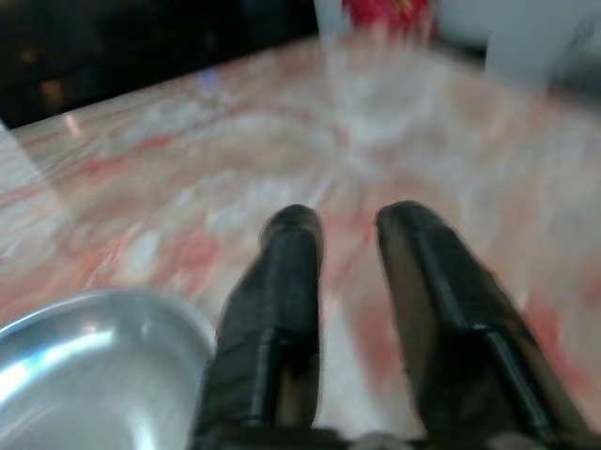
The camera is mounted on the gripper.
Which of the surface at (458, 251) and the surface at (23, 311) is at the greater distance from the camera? surface at (23, 311)
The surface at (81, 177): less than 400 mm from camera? No.
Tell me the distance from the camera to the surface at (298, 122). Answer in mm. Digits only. 463
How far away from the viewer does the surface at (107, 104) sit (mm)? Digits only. 742
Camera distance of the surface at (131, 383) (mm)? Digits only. 190
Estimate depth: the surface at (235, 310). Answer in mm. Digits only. 71
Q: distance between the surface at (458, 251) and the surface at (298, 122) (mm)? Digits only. 413
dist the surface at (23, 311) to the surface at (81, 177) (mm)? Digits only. 277
